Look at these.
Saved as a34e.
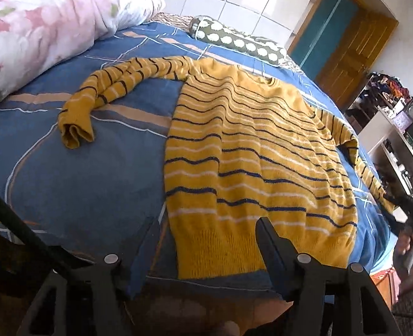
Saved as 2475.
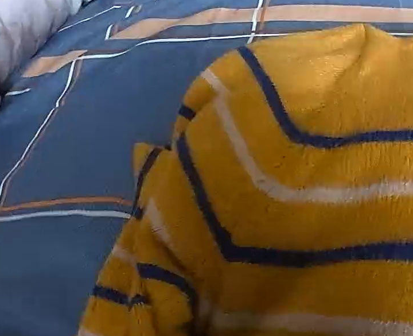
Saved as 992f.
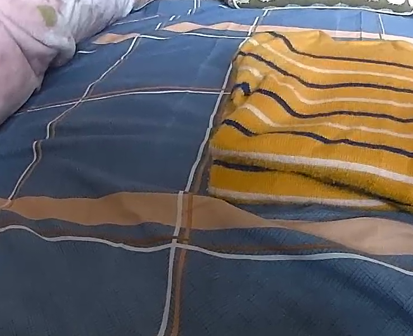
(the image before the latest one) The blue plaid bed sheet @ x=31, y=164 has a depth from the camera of 27.7 cm.
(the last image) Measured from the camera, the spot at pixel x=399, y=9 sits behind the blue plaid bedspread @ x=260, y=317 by 44.2 cm.
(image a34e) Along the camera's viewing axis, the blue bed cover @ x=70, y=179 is 16.4 cm out.
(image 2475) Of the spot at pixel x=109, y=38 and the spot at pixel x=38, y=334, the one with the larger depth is the spot at pixel x=109, y=38.
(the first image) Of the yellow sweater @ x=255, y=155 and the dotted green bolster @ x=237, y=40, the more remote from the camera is the dotted green bolster.
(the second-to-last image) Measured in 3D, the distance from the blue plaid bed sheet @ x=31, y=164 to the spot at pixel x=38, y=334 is 15.9 cm.
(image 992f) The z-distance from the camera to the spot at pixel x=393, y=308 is 15.5 cm.
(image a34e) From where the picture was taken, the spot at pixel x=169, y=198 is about 18.6 cm away.
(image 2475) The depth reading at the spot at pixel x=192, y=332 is 10.6 cm.
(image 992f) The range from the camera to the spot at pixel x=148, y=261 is 21.0 cm.
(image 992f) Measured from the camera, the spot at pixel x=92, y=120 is 36.9 cm away.
